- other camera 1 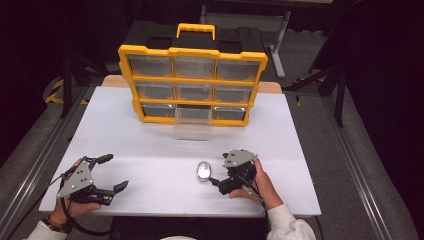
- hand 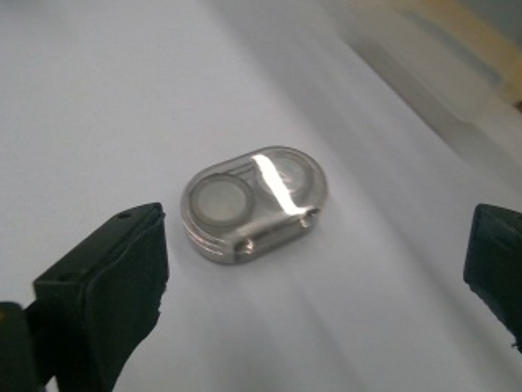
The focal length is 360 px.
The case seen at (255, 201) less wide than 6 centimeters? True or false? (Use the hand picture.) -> true
